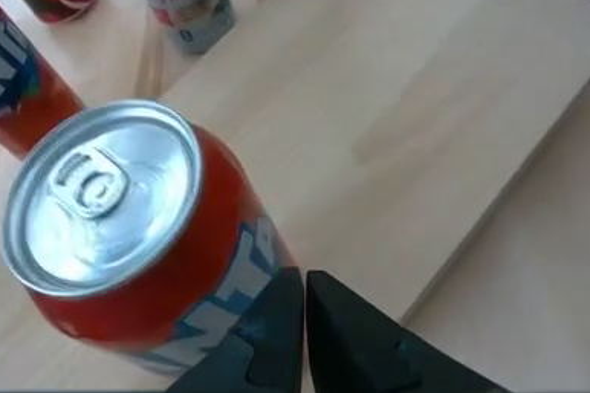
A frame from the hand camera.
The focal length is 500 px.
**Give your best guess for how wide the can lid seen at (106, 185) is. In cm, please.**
about 5.2cm

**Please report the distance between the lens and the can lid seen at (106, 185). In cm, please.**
about 11.5cm

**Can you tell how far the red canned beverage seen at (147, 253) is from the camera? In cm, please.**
about 10.5cm

